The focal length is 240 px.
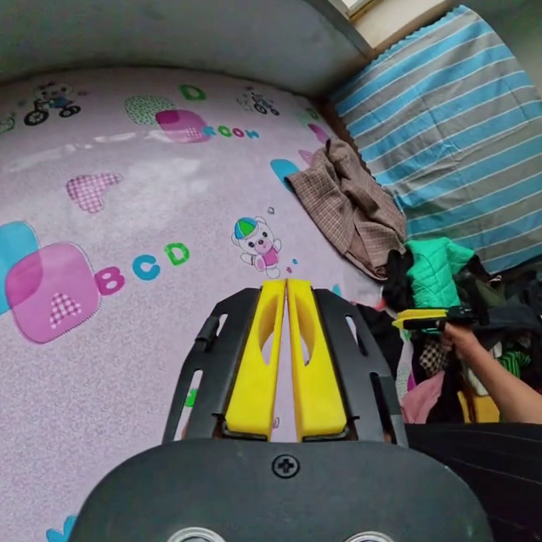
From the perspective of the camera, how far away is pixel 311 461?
0.045m

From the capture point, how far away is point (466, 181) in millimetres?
713

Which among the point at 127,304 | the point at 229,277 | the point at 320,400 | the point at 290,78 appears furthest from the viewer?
the point at 290,78

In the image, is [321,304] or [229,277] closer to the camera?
[321,304]

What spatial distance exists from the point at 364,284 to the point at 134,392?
0.587m

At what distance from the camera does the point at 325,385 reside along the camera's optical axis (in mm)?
70

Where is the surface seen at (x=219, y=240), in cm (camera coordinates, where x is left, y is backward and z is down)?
(8.8, -40.4, -5.2)

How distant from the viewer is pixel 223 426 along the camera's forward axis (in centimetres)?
6.2

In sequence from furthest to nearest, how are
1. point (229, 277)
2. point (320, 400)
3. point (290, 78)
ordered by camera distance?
point (290, 78) → point (229, 277) → point (320, 400)

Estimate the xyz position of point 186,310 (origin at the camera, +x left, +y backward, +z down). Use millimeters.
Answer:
(120, -324, 55)

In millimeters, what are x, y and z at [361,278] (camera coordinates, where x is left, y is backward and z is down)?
(-250, -634, 18)

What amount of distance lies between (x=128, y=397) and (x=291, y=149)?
0.729 m

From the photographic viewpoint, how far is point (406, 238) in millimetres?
938

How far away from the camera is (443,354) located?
0.628m

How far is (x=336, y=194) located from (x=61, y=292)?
0.663 meters

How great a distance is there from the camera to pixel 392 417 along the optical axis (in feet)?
0.193

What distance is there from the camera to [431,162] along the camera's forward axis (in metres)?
0.781

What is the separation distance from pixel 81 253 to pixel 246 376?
314 mm

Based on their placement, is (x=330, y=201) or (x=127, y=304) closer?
(x=127, y=304)

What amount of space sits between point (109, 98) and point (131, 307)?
446mm

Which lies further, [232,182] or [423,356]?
[423,356]

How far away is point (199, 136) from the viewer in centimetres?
47.0

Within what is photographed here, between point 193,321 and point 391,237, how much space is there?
702 mm
